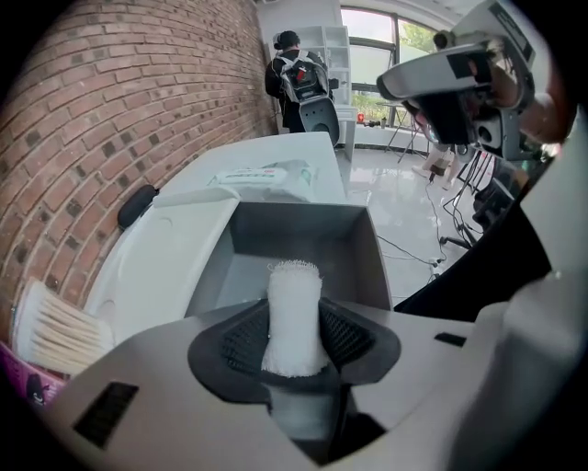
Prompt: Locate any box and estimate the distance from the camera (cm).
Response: <303, 241>, 15.2 centimeters

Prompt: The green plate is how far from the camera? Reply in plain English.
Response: I can't tell, because I don't see any green plate.

